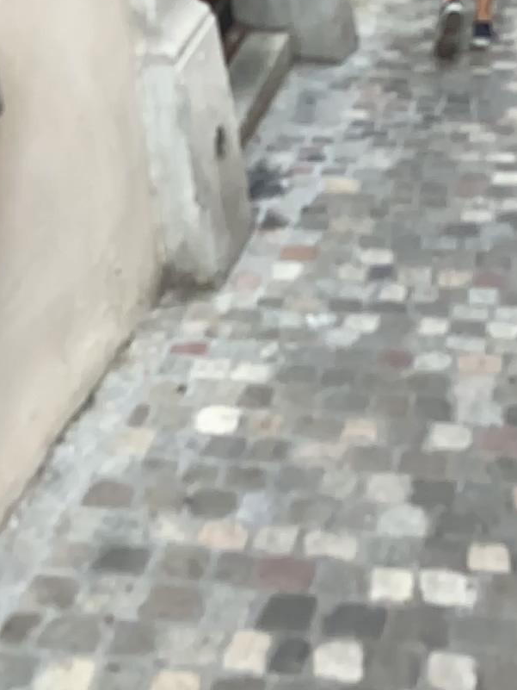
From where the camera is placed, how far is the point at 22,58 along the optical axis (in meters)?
2.57

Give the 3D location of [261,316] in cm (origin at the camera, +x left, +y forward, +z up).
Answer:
(-1, 333, 7)

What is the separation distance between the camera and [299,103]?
15.6 feet

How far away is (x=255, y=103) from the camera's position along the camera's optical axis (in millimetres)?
4789

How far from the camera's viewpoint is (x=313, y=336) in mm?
3222

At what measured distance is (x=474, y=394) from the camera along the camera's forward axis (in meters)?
2.95

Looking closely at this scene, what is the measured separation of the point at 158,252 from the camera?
346cm

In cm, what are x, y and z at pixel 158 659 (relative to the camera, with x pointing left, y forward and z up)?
(16, 224, -50)

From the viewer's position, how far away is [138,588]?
7.90ft

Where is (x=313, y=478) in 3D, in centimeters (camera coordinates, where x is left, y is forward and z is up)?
(-11, 270, -26)

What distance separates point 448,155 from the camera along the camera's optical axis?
4.25 meters

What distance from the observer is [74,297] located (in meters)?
2.97
